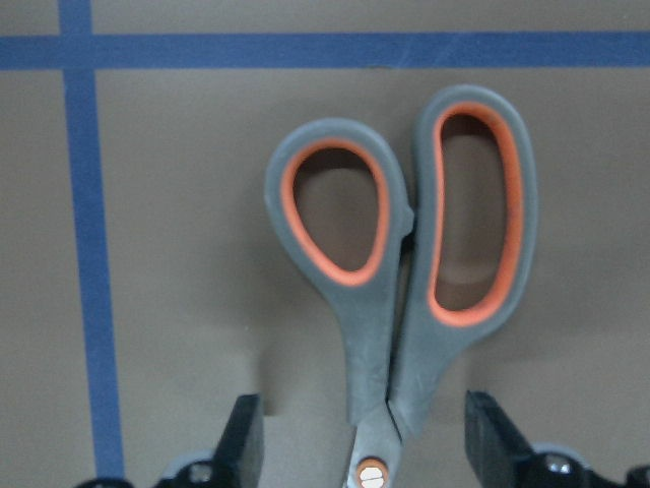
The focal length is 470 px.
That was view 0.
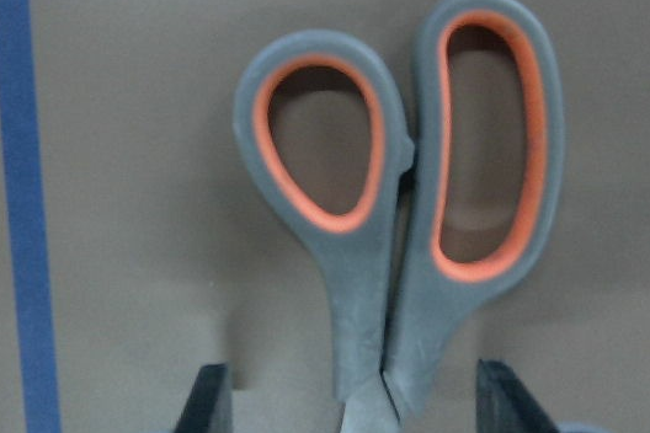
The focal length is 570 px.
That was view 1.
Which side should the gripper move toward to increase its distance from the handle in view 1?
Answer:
left
